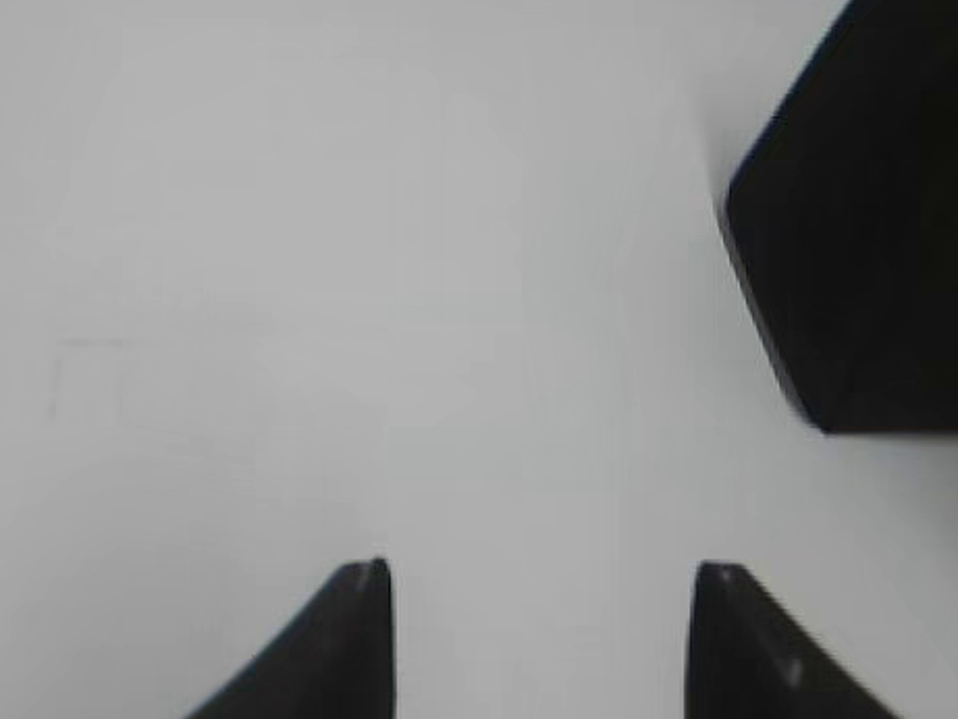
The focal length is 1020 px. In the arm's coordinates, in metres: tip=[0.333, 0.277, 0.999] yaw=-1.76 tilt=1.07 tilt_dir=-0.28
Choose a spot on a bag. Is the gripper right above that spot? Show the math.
Bag: pixel (938, 206)
Spot straight below the gripper: below the picture
Gap right in the picture ~ 0.149 m
Gap up in the picture ~ 0.210 m
Picture right, in the arm's axes = (cos(yaw), sin(yaw)) = (cos(-1.76), sin(-1.76)) = (-0.188, -0.982)
Picture up, in the arm's axes = (-sin(yaw), cos(yaw)) = (0.982, -0.188)
Move = gap right * picture right + gap up * picture up = 0.149 * (-0.188, -0.982) + 0.210 * (0.982, -0.188) = (0.178, -0.186) m
Goal = tip + move = (0.333, 0.277) + (0.178, -0.186) = (0.511, 0.091) m
Length of the move = sqrt(0.178**2 + (-0.186)**2) = 0.257 m
Lined up (within 0.02 m)? 0.257 >= 0.02, so no
